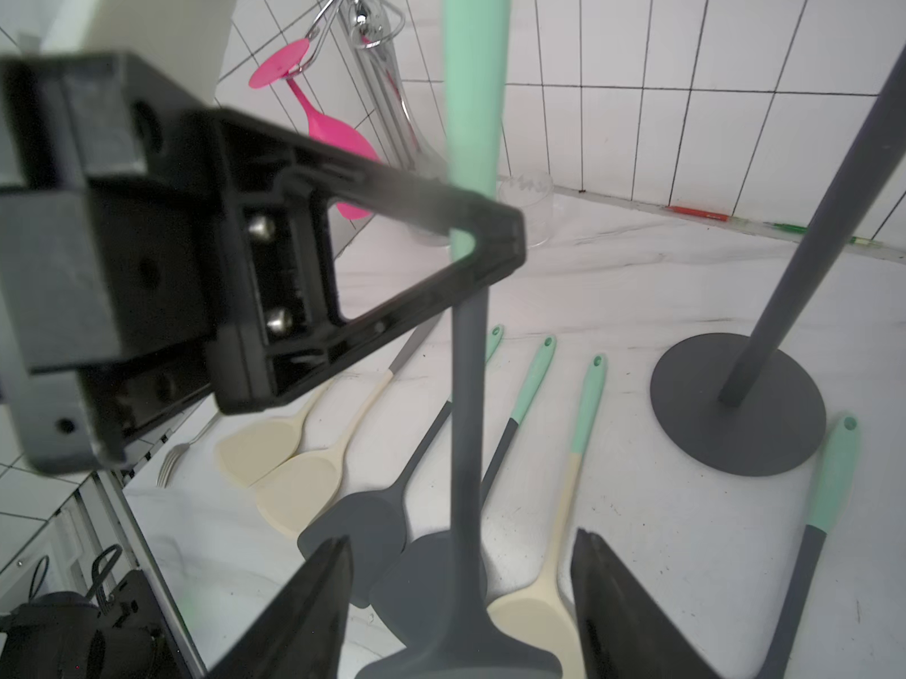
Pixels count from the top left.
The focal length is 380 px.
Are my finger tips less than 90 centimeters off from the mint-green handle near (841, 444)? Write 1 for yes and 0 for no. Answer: 1
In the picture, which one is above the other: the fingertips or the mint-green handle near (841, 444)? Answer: the mint-green handle near (841, 444)
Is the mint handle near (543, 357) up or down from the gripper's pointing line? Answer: down
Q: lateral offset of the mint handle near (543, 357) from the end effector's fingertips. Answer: right: 10 centimeters
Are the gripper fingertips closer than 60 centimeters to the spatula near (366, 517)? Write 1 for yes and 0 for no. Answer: 1
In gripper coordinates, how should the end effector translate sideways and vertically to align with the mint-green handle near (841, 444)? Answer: right: 32 centimeters and down: 13 centimeters
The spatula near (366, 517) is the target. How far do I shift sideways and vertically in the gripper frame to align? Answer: left: 10 centimeters and down: 24 centimeters
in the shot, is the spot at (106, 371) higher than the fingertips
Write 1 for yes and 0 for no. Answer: 1
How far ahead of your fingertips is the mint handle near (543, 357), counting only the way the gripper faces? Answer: approx. 33 centimeters
